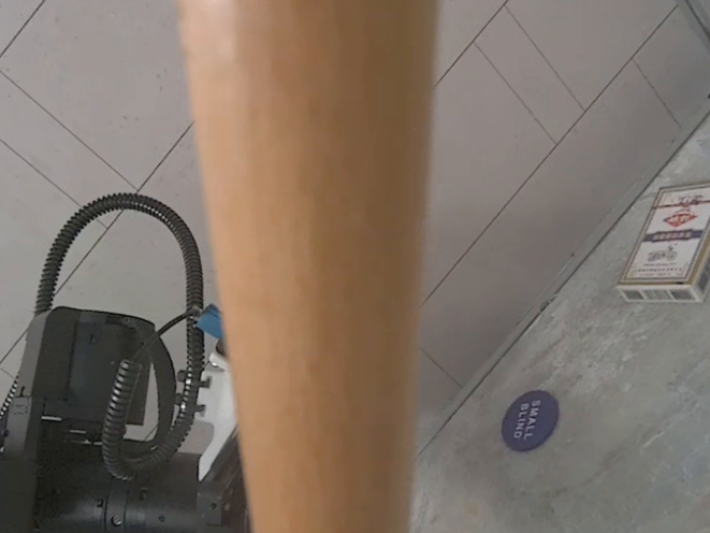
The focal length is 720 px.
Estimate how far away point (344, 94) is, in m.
0.045
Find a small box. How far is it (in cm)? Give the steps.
Location: (680, 241)
Edges: (656, 299), (703, 182)
Size in pixels = √((703 − 656)² + (299 − 182)²) = 126 px
Physical size ≈ 9.5 cm
Distance from the camera = focal length × physical size ÷ size in pixels = 720 × 9.5 ÷ 126 = 54.3 cm
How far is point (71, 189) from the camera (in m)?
0.573
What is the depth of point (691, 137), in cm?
60.5
